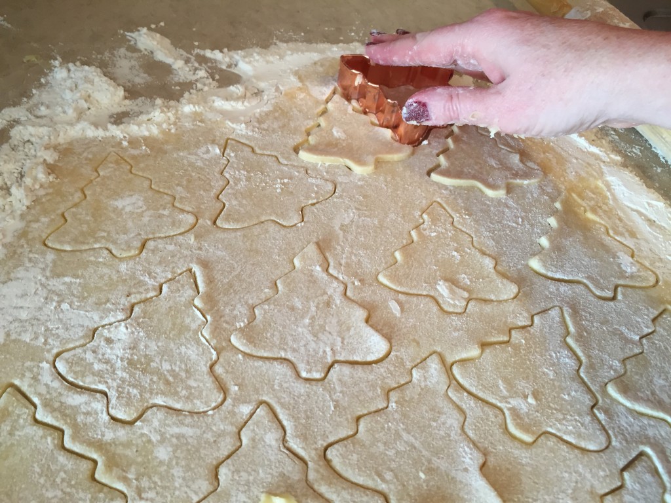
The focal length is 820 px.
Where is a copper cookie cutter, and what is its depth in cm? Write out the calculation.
Pixel: (375, 99)
Edges: (339, 71), (434, 127)
Size in the image = sqrt((434 - 339)^2 + (127 - 71)^2) = 110 px
Physical size: about 6.2 cm
Distance from the camera = focal length * physical size / size in the image = 820 * 6.2 / 110 = 46.2 cm
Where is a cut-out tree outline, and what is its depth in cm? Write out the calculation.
Pixel: (119, 213)
Edges: (47, 235), (194, 215)
Size in the image = sqrt((194 - 47)^2 + (235 - 215)^2) = 148 px
Physical size: about 7.1 cm
Distance from the camera = focal length * physical size / size in the image = 820 * 7.1 / 148 = 39.3 cm
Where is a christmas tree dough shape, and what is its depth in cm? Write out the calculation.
Pixel: (149, 357)
Edges: (75, 385), (202, 336)
Size in the image = sqrt((202 - 75)^2 + (385 - 336)^2) = 136 px
Physical size: about 5.8 cm
Distance from the camera = focal length * physical size / size in the image = 820 * 5.8 / 136 = 35.0 cm
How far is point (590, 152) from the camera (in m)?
0.47
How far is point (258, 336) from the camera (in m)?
0.36
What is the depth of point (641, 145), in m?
0.49
